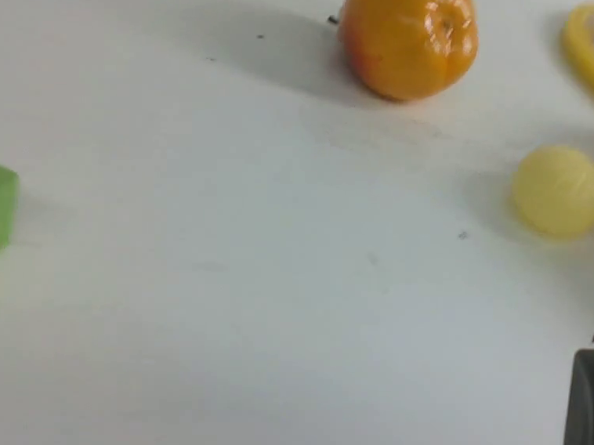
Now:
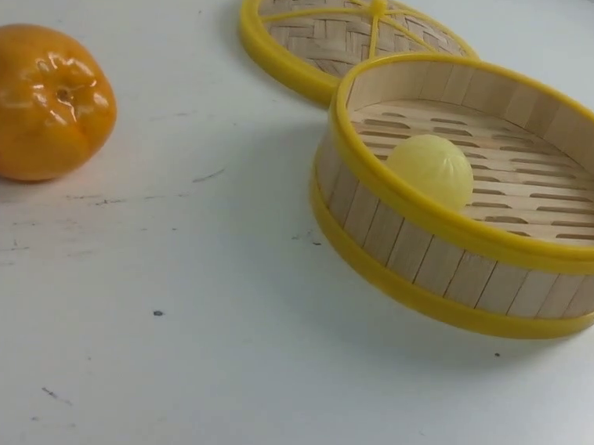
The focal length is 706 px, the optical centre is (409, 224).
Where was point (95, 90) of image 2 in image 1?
[466, 32]
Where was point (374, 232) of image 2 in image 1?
out of view
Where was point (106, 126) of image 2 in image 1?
[463, 68]
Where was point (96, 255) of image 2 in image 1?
[425, 170]
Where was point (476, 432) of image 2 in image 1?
out of view
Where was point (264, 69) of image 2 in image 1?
[576, 74]
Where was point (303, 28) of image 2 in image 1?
out of view
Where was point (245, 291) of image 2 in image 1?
[538, 245]
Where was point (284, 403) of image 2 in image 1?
[561, 349]
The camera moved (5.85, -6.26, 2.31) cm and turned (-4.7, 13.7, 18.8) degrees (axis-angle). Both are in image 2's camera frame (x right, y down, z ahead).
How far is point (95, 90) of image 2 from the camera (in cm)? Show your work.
In image 1: (466, 32)
Lens distortion: small
Without the rotation = (466, 32) rotated by (4.7, -13.7, -18.8) degrees = (220, -16)
Parallax in x = 220 - 95 = 125 px
Pixels from centre = 220 - 409 = -189 px
Depth = (focal length × move right - pixels from centre × move ahead) / parallax = (706 × 5.85 - (-189) × 2.31) / 125 = (4130.1 - (-436.59)) / 125 = 4566.69 / 125 = 36.5 cm
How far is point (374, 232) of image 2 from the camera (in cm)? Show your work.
In image 1: out of view, so can't triangulate
Estimated depth ≈ 38.8 cm
